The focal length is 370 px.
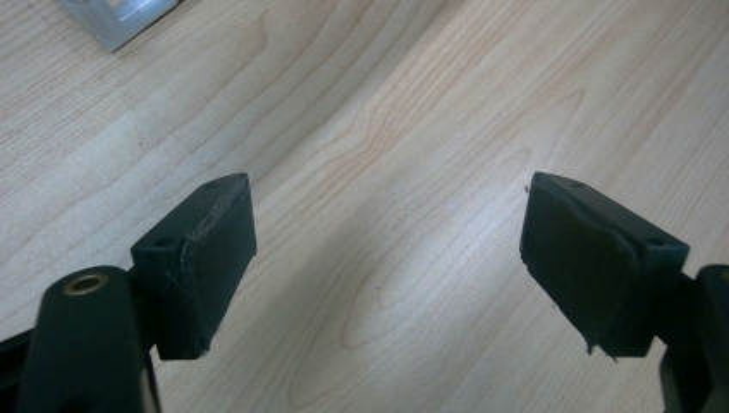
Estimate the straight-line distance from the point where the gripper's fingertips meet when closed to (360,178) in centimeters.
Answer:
5.7

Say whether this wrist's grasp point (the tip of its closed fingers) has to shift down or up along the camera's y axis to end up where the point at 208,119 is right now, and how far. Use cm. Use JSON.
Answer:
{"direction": "up", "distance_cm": 3.2}

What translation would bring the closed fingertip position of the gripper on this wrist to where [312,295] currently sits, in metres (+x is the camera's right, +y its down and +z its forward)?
(-0.026, 0.040, 0.044)

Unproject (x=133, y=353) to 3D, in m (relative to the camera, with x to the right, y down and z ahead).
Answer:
(-0.034, 0.021, 0.054)

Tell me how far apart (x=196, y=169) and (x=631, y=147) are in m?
0.212

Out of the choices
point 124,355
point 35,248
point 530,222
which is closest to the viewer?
point 124,355

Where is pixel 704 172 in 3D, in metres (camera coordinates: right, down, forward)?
(0.182, -0.018, 0.199)

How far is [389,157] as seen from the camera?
0.168 meters

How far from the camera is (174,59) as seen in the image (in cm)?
15.8

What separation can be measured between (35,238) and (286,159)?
97 millimetres

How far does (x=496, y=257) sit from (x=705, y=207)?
0.125m

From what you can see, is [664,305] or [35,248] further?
[35,248]

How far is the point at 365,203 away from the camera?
16.2 cm

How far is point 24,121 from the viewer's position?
0.144 metres

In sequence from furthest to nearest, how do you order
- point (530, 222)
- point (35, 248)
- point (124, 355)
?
point (35, 248), point (530, 222), point (124, 355)

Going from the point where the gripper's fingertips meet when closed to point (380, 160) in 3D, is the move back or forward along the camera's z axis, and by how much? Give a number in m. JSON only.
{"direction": "forward", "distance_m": 0.059}

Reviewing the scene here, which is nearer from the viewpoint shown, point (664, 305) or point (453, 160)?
point (664, 305)

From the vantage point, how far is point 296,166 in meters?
0.160

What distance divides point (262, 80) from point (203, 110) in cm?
2.8

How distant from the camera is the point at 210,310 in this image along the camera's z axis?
0.078 meters

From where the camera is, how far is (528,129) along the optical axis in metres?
0.184

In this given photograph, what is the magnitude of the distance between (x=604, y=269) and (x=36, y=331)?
101mm

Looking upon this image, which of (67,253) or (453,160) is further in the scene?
(453,160)

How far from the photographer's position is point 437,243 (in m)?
0.165

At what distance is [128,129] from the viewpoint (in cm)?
15.0

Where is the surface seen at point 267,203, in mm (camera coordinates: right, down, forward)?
(-40, -1, 155)

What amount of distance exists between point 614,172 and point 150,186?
216 millimetres
